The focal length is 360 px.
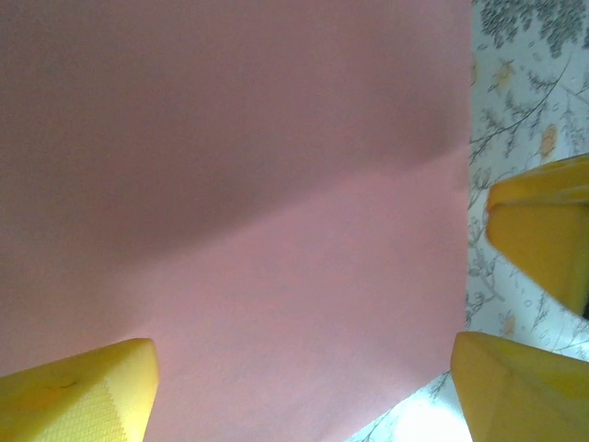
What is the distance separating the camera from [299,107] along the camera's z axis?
0.122 metres

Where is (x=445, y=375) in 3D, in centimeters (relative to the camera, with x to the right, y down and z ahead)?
(8.4, 8.7, 20.2)

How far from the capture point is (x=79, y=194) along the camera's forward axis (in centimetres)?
9.2

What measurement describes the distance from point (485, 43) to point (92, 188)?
0.180 metres

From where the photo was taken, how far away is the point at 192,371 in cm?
11.7

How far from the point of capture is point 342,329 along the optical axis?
15.1 centimetres

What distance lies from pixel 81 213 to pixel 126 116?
2.8 centimetres

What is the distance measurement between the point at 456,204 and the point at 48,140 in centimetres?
16.8

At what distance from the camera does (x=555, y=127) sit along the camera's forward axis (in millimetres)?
221

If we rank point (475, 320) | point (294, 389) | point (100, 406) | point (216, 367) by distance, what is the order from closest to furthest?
point (100, 406), point (216, 367), point (294, 389), point (475, 320)

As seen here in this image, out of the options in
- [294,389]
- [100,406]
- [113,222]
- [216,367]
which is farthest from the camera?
[294,389]

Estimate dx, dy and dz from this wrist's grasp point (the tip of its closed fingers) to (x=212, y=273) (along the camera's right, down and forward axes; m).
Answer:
(-0.029, -0.018, 0.021)

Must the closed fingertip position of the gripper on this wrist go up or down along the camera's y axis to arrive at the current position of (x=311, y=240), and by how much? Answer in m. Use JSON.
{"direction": "up", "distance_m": 0.027}

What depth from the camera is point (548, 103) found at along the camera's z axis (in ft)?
0.692

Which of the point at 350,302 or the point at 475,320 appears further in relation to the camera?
the point at 475,320

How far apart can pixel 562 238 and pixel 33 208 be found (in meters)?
0.144

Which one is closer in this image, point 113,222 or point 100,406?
point 100,406

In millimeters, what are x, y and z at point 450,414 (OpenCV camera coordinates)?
(91, 115, 212)

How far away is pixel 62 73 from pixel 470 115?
0.547ft

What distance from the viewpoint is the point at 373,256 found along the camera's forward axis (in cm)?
15.3

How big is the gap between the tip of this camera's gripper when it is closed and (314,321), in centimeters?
4.8

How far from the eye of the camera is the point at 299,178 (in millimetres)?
127

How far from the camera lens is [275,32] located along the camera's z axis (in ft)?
0.370

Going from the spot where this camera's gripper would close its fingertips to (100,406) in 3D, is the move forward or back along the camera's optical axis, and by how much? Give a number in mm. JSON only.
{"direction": "back", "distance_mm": 24}

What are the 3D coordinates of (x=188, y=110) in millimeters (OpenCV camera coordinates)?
(-31, -32, 103)

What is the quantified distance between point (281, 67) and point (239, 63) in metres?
0.015

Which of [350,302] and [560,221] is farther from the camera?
[350,302]
